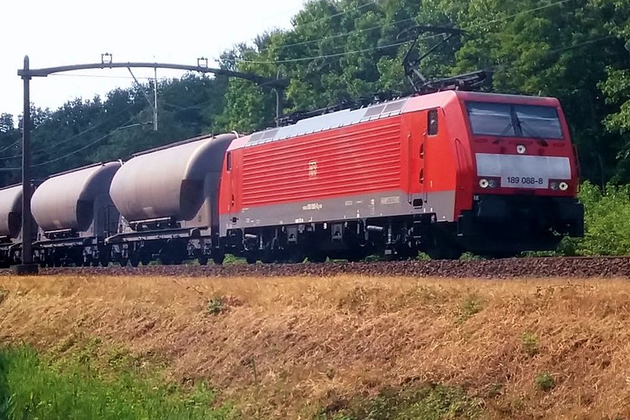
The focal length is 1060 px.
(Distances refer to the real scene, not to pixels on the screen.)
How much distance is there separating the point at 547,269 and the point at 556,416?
5772 mm

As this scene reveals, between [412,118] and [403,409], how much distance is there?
9446 millimetres

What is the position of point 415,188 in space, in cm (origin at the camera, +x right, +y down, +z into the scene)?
(187, -41, 1984)

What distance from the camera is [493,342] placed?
38.4 feet

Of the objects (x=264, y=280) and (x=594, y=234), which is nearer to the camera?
(x=264, y=280)

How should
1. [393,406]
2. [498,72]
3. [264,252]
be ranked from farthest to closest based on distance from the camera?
[498,72]
[264,252]
[393,406]

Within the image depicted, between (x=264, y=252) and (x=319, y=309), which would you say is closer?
(x=319, y=309)

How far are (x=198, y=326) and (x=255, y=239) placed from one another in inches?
408

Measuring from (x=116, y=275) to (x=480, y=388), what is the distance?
14.7m

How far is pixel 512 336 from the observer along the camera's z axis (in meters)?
11.6

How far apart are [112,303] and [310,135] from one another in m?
6.42

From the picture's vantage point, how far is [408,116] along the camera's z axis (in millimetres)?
20318

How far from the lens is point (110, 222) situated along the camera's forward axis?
3470cm

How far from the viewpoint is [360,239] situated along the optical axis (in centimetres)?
2243

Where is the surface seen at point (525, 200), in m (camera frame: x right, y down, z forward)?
(3.80, -0.17, 19.25)

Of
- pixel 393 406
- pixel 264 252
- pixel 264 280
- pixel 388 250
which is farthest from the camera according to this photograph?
pixel 264 252

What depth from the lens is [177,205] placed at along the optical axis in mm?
29376

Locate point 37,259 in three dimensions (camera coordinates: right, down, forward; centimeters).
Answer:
(-1049, 186, 4020)

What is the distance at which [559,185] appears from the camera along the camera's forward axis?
1963 centimetres

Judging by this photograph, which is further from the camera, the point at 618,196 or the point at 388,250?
the point at 618,196

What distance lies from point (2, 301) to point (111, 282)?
13.9 feet

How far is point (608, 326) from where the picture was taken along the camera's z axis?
10819 millimetres

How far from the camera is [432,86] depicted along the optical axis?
830 inches
